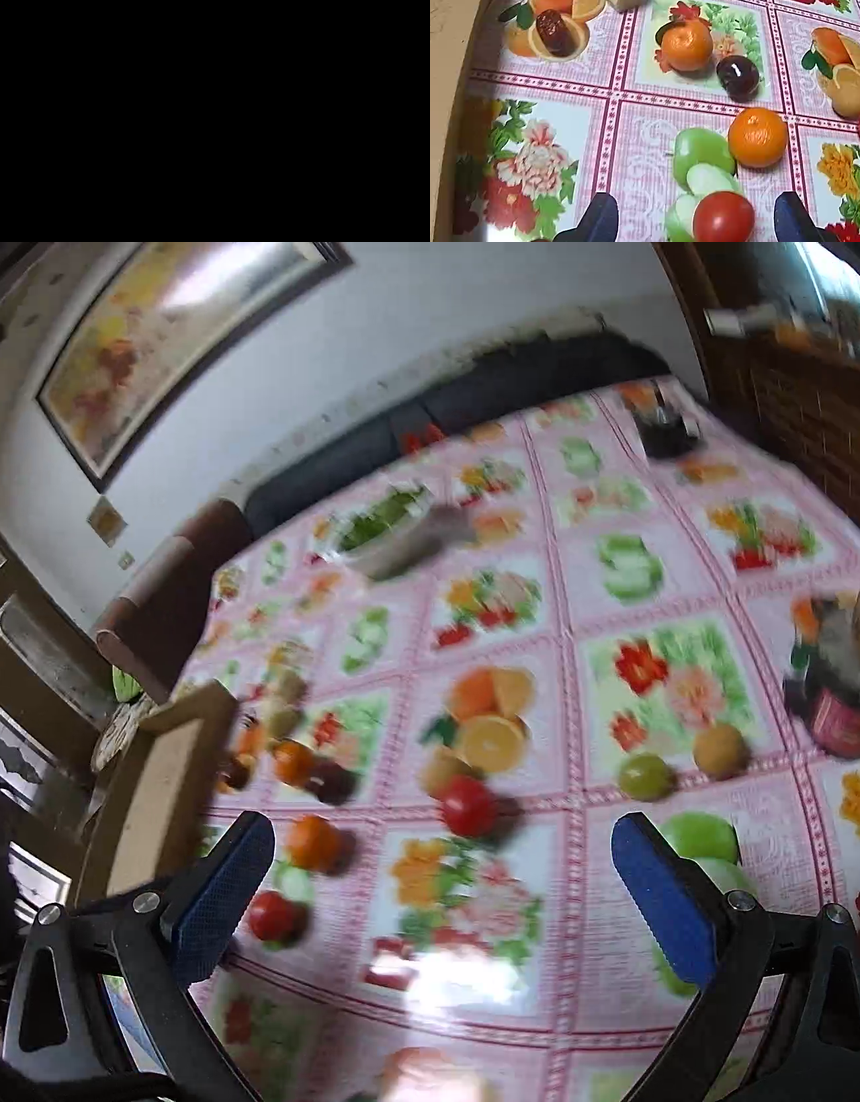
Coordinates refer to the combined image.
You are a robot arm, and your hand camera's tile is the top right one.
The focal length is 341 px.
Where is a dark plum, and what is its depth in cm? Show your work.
Position in the image: (738, 78)
Edges: (723, 87), (756, 67)
Span in pixels = sqrt((756 - 723)^2 + (87 - 67)^2) = 39 px
Real span ≈ 2.7 cm
Distance = focal length * real span / span in pixels = 341 * 2.7 / 39 = 23.6 cm
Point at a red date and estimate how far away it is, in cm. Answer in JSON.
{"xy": [552, 32], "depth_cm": 20.8}
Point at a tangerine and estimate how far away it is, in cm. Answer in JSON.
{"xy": [686, 44], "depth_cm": 21.8}
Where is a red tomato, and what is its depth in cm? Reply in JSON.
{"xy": [723, 223], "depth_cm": 16.2}
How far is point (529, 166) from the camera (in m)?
0.178
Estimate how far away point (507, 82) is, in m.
0.201
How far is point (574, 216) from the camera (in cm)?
17.1
